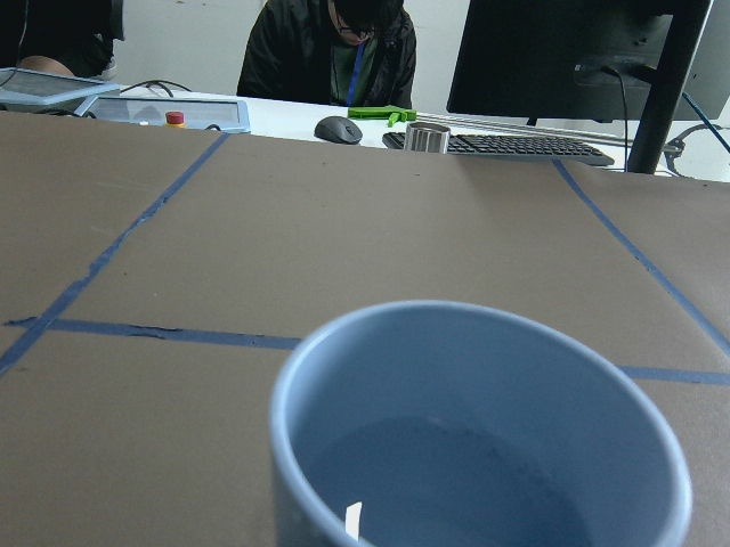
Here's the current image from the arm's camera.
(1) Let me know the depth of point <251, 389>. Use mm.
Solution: 256 millimeters
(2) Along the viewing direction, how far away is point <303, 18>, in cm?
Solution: 137.7 centimeters
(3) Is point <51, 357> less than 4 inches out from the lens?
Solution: no
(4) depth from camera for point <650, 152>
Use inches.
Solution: 28.3 inches
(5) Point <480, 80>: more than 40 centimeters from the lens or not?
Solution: yes
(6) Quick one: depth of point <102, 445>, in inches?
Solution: 8.6 inches
